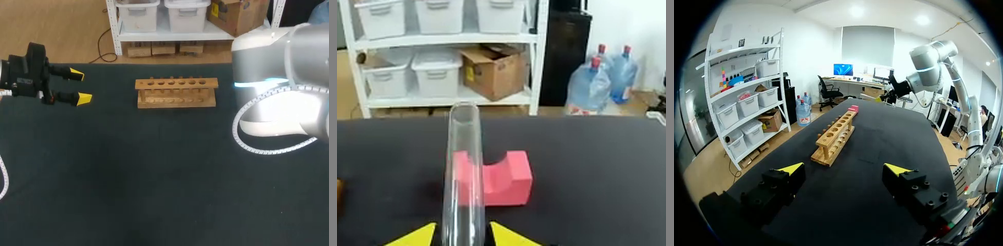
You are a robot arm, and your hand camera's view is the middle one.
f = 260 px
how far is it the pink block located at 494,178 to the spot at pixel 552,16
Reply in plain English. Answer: Roughly 151.8 cm in a straight line.
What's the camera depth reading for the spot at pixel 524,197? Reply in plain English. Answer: Around 25.4 cm.
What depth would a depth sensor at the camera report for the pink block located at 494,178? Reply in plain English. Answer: The depth is 25.5 cm.
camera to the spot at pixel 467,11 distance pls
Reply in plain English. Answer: It's about 153.2 cm away.
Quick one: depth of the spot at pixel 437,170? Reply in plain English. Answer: Maybe 29.3 cm.
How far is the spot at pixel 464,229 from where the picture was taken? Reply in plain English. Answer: Maybe 9.8 cm.
